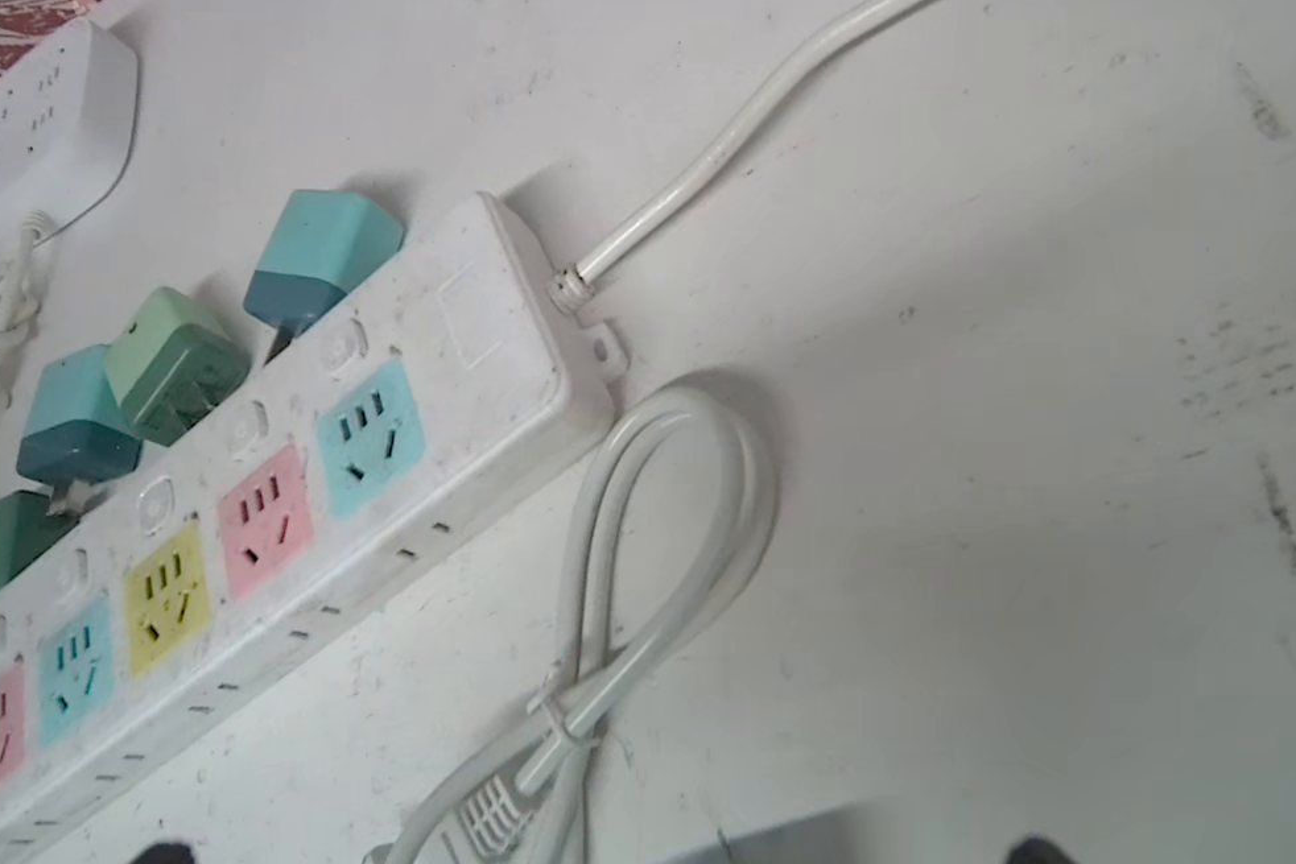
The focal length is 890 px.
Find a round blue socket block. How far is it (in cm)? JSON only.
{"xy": [79, 435], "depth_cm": 33.4}
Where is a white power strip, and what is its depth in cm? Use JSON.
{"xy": [440, 392], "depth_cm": 24.3}
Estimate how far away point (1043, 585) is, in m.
0.184
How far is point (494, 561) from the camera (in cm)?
25.3
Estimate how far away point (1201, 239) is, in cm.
19.2
